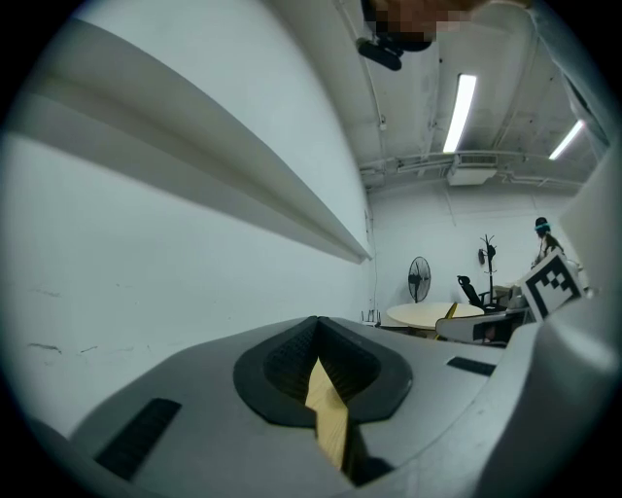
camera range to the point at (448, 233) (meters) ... 2.39
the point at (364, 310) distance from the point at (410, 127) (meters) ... 3.11
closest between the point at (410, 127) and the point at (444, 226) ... point at (410, 127)
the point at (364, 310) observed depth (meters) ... 2.47
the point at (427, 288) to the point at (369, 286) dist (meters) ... 1.13
